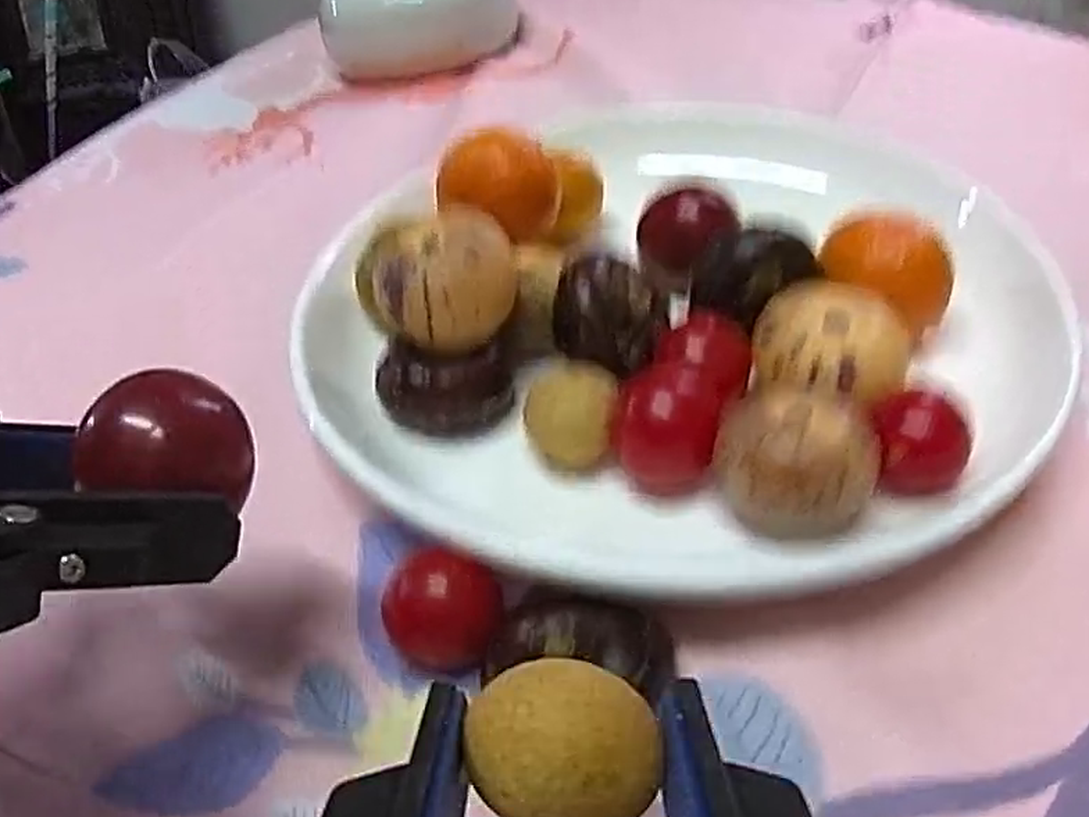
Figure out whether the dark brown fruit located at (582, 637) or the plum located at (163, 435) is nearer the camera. The nearer one is the plum.
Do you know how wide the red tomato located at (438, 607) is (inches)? It's about 1.1in across.
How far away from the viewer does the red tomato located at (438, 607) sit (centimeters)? The depth is 19.5cm.
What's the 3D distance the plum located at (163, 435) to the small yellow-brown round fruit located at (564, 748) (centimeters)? My estimate is 10.6cm.
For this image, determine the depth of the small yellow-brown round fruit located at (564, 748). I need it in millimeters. About 109mm from the camera.
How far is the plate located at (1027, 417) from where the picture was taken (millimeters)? Depth: 219mm.
